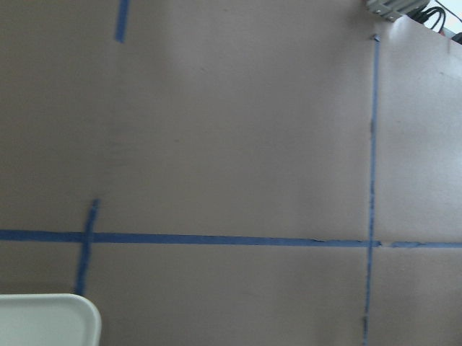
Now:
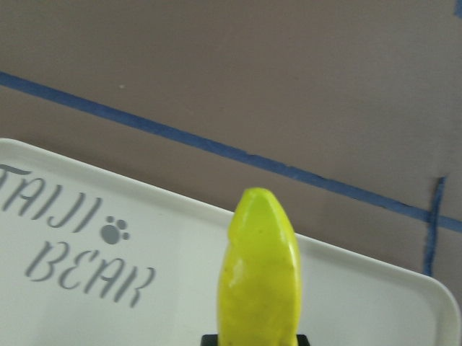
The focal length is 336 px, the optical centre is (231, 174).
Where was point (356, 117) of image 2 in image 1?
out of view
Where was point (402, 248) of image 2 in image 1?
[53, 271]
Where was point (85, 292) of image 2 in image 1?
out of view
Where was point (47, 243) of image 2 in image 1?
out of view
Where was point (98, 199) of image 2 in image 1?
out of view
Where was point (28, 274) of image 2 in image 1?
out of view
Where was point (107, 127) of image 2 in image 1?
out of view
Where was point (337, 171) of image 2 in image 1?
out of view
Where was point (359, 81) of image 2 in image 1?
out of view
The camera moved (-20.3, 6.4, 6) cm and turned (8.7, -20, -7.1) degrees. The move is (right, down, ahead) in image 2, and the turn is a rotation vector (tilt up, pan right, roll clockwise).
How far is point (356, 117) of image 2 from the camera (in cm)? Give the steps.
In image 1: out of view, so can't triangulate
Depth ≈ 28.8 cm
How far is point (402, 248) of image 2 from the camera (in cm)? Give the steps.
In image 1: (53, 271)
Lens distortion: small
Corrected for the turn = (53, 271) rotated by (-8.7, 20, 7.1) degrees = (167, 300)
Parallax in x = 167 - 402 = -235 px
Pixels from centre = 167 - 231 = -64 px
Depth = (focal length * move right - pixels from centre * move ahead) / parallax = (336 * (-20.3) - (-64) * 6) / (-235) = (-6820.8 - (-384)) / (-235) = -6436.8 / (-235) = 27.4 cm
